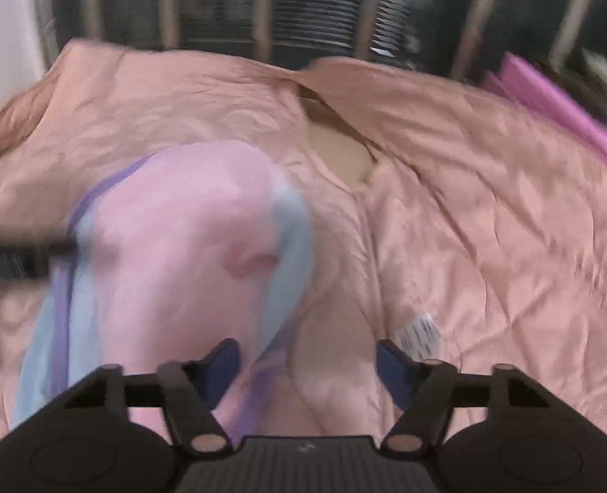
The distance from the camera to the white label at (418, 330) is 6.4 inches.
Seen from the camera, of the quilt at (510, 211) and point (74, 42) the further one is point (74, 42).
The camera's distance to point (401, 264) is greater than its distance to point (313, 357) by 1.3 inches.
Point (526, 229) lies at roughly 8.7 inches from the camera.
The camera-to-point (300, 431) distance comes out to 5.9 inches.
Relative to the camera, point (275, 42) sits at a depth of 15.4 inches.
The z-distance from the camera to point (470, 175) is 9.9 inches.
